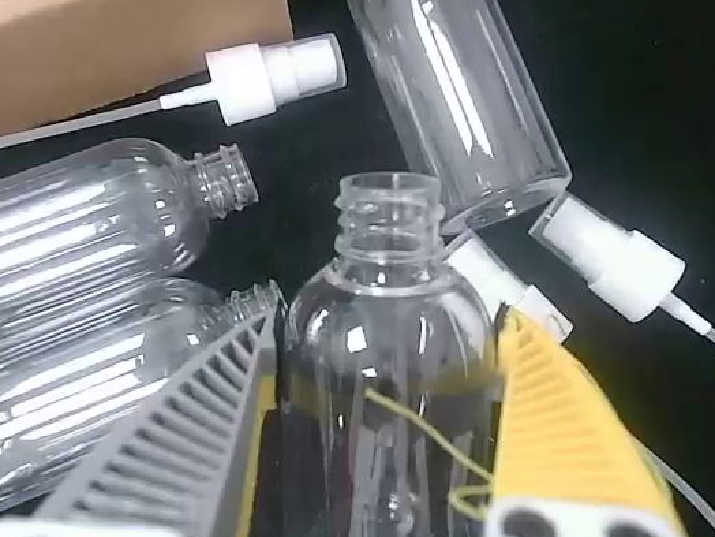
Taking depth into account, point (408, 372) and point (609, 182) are 5 inches apart.
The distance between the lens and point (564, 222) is 7 inches.
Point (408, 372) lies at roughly 4 inches from the camera.
